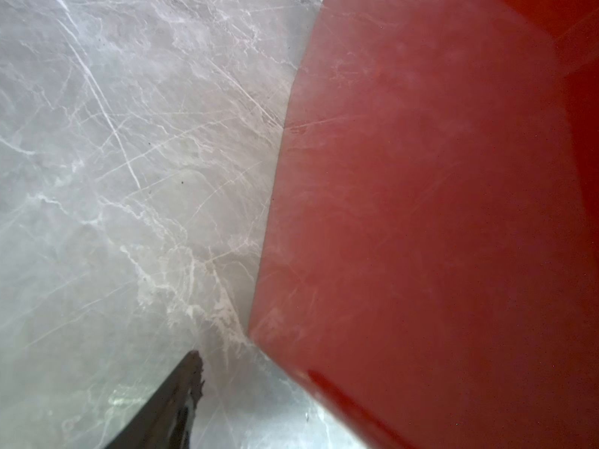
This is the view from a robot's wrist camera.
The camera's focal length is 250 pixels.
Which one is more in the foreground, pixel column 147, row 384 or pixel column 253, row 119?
Pixel column 147, row 384.
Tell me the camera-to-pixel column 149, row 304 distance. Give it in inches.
5.3 inches.
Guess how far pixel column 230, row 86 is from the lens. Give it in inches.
7.4 inches.
